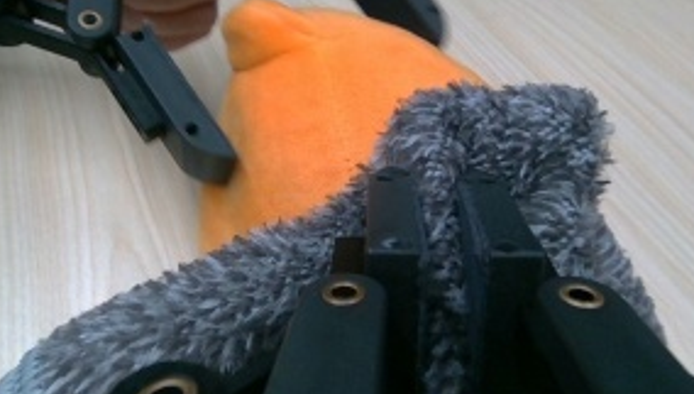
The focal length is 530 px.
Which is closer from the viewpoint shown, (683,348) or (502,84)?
(683,348)

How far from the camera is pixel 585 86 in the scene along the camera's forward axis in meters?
0.31

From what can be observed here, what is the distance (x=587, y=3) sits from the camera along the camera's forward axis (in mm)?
377

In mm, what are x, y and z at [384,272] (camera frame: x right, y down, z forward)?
(5, 10, 74)

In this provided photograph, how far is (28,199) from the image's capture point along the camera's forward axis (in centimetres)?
24.7

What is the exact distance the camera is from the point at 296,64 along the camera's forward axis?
150 millimetres

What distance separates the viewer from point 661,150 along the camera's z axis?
278 mm

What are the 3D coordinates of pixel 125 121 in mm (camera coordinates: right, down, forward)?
(-114, -40, 281)

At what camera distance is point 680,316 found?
0.705ft

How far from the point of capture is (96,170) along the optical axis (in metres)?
0.26

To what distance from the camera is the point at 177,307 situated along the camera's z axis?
88mm

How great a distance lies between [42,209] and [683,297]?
28.2 centimetres

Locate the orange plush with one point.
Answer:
(318, 108)

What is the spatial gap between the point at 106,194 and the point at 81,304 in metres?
0.06

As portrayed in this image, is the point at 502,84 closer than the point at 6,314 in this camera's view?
No

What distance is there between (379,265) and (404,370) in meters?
0.02

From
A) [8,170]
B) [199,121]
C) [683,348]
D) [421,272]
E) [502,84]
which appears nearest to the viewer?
[421,272]

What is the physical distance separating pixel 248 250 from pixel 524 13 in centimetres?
33.6
